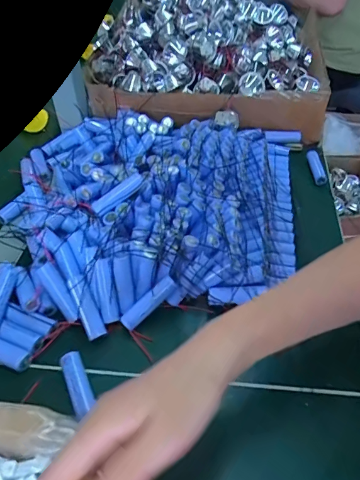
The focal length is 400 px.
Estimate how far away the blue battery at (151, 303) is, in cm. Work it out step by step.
Endpoints: (124, 326), (173, 280)
Physical span ≈ 6.9 cm
Apparent span = sqrt((173 - 124)^2 + (326 - 280)^2) = 67 px
Depth = focal length * physical span / apparent span = 400 * 6.9 / 67 = 41.2 cm
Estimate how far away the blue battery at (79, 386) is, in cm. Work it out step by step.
Endpoints: (67, 352), (86, 413)
Physical span ≈ 5.8 cm
Apparent span = sqrt((86 - 67)^2 + (413 - 352)^2) = 64 px
Depth = focal length * physical span / apparent span = 400 * 5.8 / 64 = 36.2 cm
